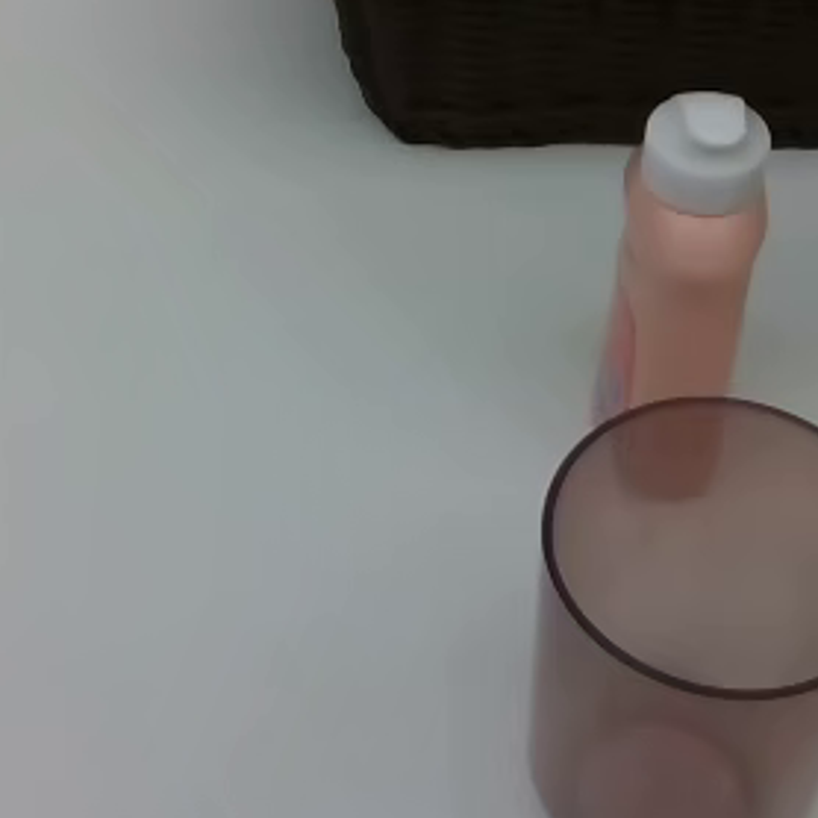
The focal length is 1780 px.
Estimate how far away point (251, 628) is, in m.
0.45
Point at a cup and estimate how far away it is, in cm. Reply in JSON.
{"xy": [719, 637], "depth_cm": 37.8}
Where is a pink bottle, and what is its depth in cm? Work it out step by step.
Pixel: (687, 283)
Edge pixels: (620, 251), (751, 269)
Apparent span = sqrt((751 - 620)^2 + (269 - 251)^2) = 132 px
True span: about 3.0 cm
Depth = focal length * true span / apparent span = 1780 * 3.0 / 132 = 40.5 cm
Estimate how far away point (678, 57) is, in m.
0.53
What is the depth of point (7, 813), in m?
0.41
